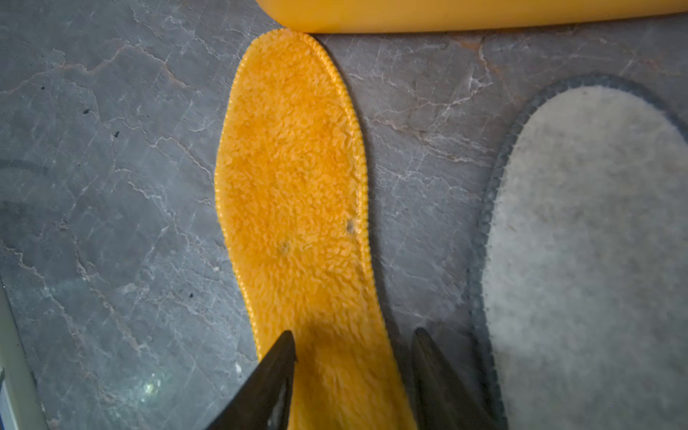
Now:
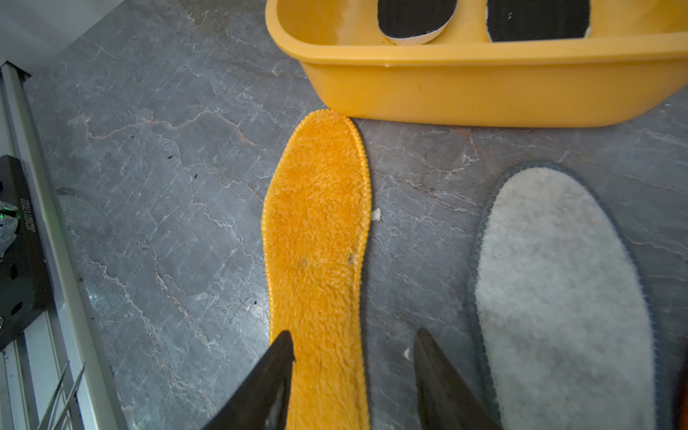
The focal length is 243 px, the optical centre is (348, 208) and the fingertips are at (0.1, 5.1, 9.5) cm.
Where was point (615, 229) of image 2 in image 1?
out of view
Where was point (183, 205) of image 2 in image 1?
[103, 172]
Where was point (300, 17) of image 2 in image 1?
out of view
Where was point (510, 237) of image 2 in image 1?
[538, 196]
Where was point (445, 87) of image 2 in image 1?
out of view
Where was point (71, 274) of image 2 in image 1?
out of view
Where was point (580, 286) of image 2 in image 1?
[647, 269]
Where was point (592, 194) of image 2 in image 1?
[676, 123]
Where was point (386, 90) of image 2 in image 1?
out of view
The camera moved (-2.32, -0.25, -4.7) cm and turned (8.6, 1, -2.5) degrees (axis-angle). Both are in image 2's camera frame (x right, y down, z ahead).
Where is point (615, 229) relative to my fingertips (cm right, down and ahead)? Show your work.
Same point in image 1: out of view, so can't triangulate
Depth ≈ 12.9 cm
Right of the camera = (x − centre x) × depth ÷ focal length = (615 − 348) × 12.9 ÷ 243 = 14.2 cm
Down from the camera = (y − centre y) × depth ÷ focal length = (229 − 208) × 12.9 ÷ 243 = 1.1 cm
From the fingertips = (right, down, depth) − fingertips = (14.2, 1.1, 12.9) − (0.1, 5.1, 9.5) = (14.1, -4.0, 3.4) cm
Between the fingers? no
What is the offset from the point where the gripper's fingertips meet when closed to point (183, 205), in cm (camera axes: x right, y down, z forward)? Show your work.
Same point in image 1: (103, 172)
Lens distortion: small
Without the rotation = (103, 172) rotated by (-8.6, -1, 2.5) degrees = (99, 198)
Shift in x = 99 − 183 = -84 px
Pixels from centre = 99 − 348 = -249 px
Depth = (focal length × move right − pixels from centre × move ahead) ÷ shift = (243 × (-2.32) − (-249) × (-4.7)) ÷ (-84) = (-563.76 − 1170.3) ÷ (-84) = -1734.06 ÷ (-84) = 20.6 cm
Right of the camera = (x − centre x) × depth ÷ focal length = (183 − 348) × 20.6 ÷ 243 = -14.0 cm
Down from the camera = (y − centre y) × depth ÷ focal length = (205 − 208) × 20.6 ÷ 243 = -0.3 cm
From the fingertips = (right, down, depth) − fingertips = (-14.0, -0.3, 20.6) − (0.1, 5.1, 9.5) = (-14.1, -5.4, 11.1) cm
Between the fingers? no
